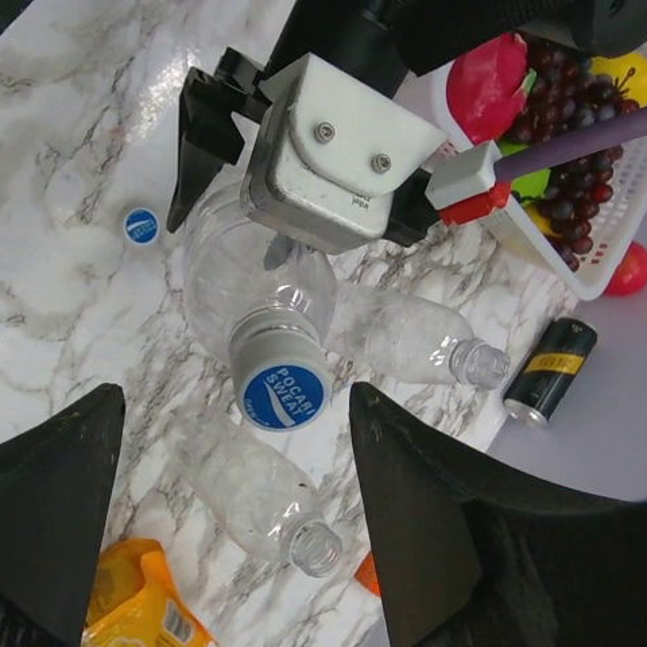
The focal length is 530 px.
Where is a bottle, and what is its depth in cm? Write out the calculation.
Position in the image: (262, 499)
Endpoints: (225, 532), (286, 460)
Size in the image = sqrt((286 - 225)^2 + (532 - 460)^2) = 94 px
Real size: about 6.0 cm
Depth = focal length * real size / size in the image = 530 * 6.0 / 94 = 33.8 cm
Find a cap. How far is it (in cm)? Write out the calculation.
Position in the image: (281, 374)
Endpoints: (262, 313), (295, 429)
Size in the image = sqrt((295 - 262)^2 + (429 - 313)^2) = 121 px
Real size: about 3.9 cm
Depth = focal length * real size / size in the image = 530 * 3.9 / 121 = 17.1 cm
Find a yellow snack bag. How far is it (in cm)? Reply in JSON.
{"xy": [136, 609], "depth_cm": 40.0}
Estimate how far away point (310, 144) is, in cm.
14.7
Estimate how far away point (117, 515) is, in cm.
45.5
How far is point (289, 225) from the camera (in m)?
0.16
